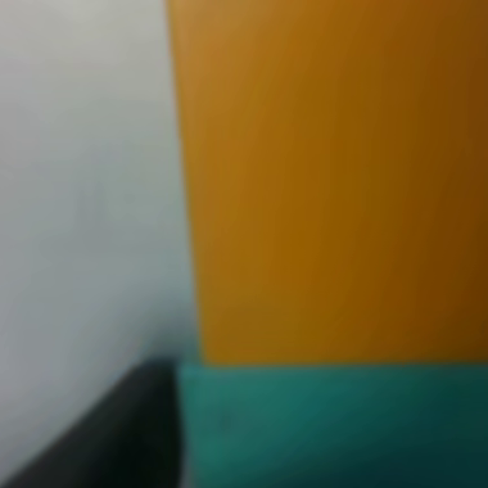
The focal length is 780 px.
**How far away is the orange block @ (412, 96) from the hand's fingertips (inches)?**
2.4 inches

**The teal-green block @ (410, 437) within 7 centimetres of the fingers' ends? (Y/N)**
Y

